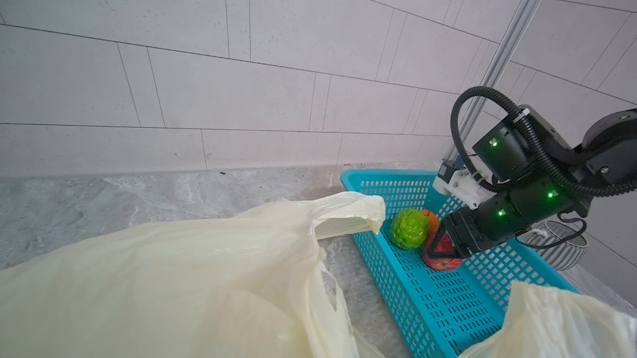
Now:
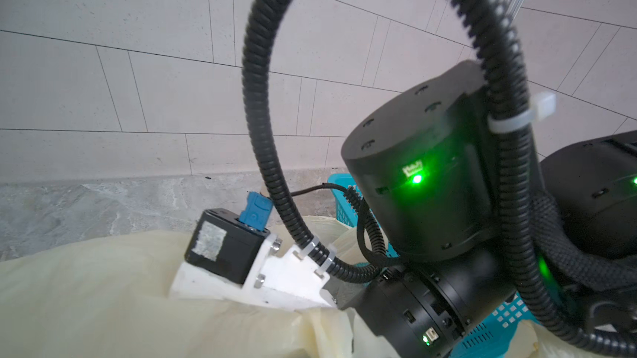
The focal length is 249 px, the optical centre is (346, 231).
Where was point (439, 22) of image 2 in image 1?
[457, 15]
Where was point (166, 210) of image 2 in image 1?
[182, 204]
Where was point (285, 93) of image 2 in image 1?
[299, 89]
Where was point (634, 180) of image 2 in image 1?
moved
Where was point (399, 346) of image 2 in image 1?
moved
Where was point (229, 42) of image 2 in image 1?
[244, 37]
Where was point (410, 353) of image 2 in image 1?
moved
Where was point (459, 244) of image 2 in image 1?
moved
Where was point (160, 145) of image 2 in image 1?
[177, 140]
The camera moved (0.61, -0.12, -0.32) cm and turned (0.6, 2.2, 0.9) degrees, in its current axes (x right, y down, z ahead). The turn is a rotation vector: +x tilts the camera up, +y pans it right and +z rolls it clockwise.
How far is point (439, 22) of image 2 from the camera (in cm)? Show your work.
In image 1: (457, 15)
Lens distortion: small, but non-square pixels can throw off triangulation
Depth ≈ 62.8 cm
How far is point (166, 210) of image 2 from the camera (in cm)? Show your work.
In image 1: (182, 204)
Lens distortion: small
Without the rotation = (182, 204) rotated by (-0.6, -2.2, -0.9) degrees = (168, 209)
Parallax in x = 168 − 166 = 2 px, too small to triangulate
Depth ≈ 44.4 cm
